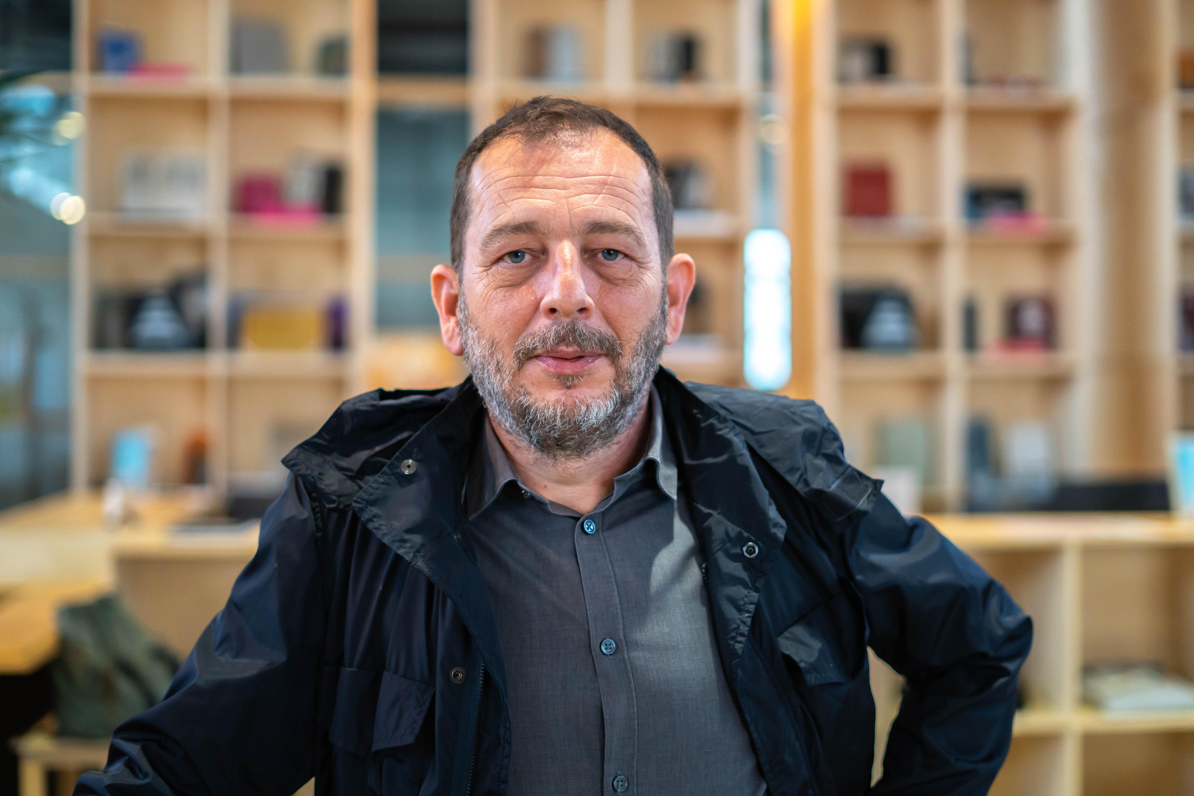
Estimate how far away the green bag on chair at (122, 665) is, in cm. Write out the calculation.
Edge pixels: (110, 594), (110, 736)
Physical size ≈ 30.2 cm
Apparent size = 736 - 594 = 142 px
Focal length ≈ 910 px
Depth = focal length × physical size / apparent size = 910 × 30.2 / 142 = 193.5 cm
